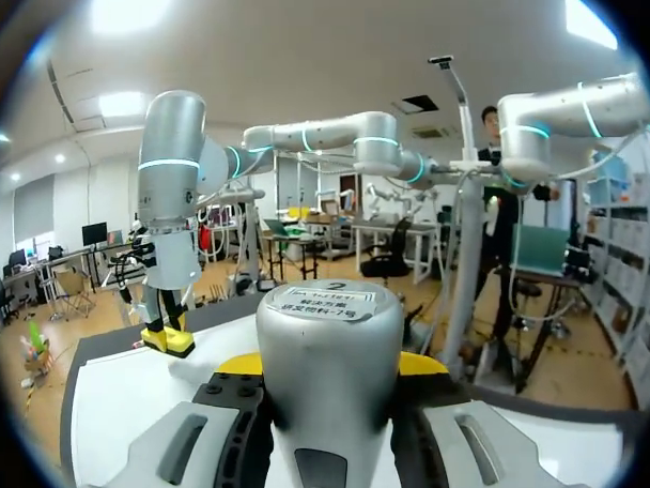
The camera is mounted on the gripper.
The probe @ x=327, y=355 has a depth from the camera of 58 millimetres.
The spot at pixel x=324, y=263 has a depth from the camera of 4199 millimetres.
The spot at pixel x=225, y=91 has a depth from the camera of 2231 millimetres.
